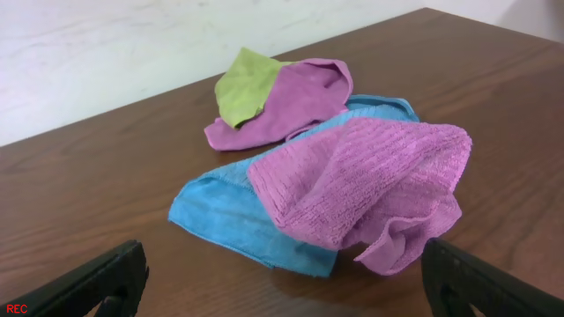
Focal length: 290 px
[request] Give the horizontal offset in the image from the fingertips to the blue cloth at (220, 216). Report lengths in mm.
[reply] 63 mm left.
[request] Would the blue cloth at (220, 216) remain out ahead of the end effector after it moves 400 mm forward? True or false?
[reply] False.
